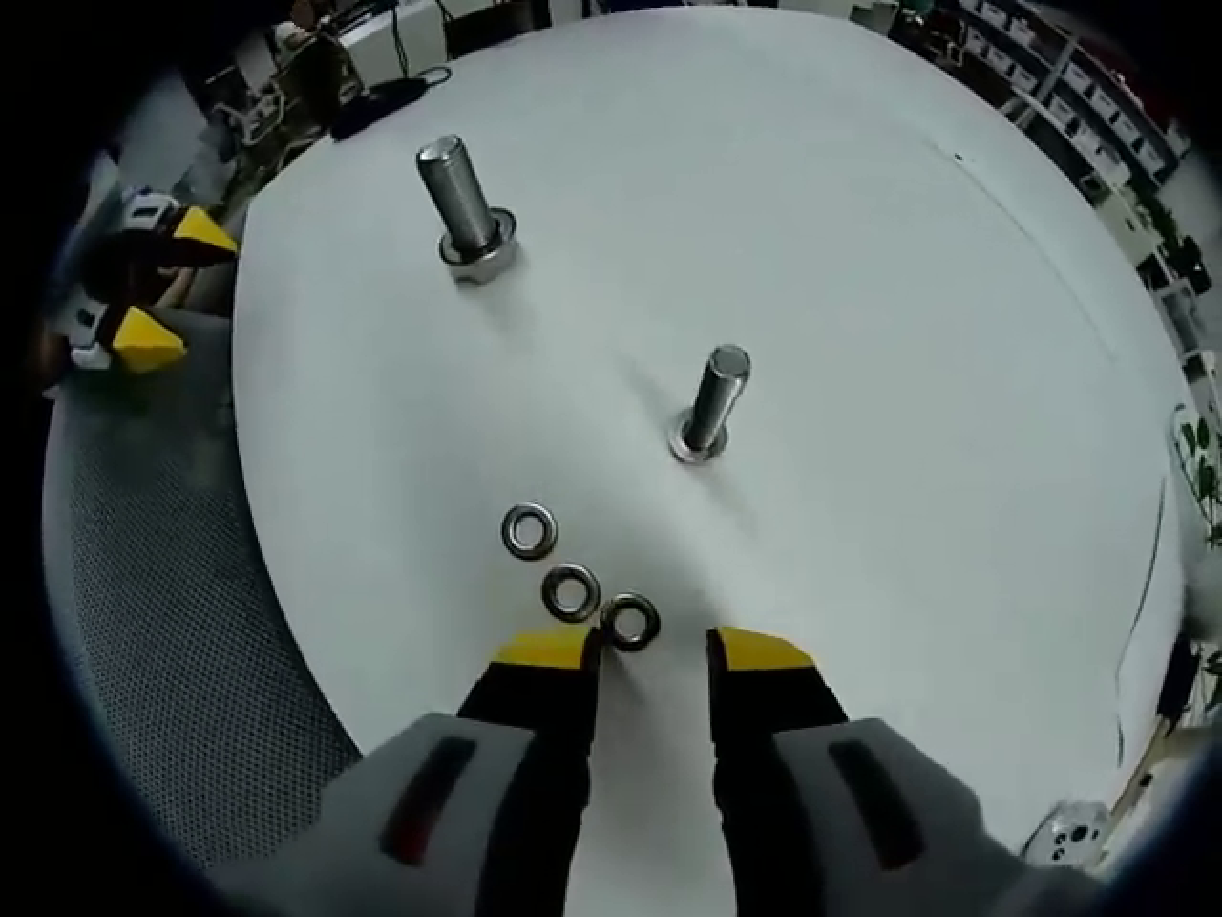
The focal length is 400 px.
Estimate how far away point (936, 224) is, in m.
0.172
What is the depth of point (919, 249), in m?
0.165
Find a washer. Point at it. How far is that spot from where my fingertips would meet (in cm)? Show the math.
Where the fingertips would meet: pixel (667, 621), depth ≈ 12.8 cm
Washer: pixel (527, 511), depth ≈ 13.4 cm
Forward = object depth − fingertip depth = 13.4 − 12.8 = 0.6 cm
Right of the fingertips ≈ -4.7 cm
Down from the fingertips ≈ -3.7 cm
Straight-line distance = √(forward² + right² + down²) = √(0.6² + (-4.7)² + (-3.7)²) = 6.0 cm
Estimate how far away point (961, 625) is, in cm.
11.8
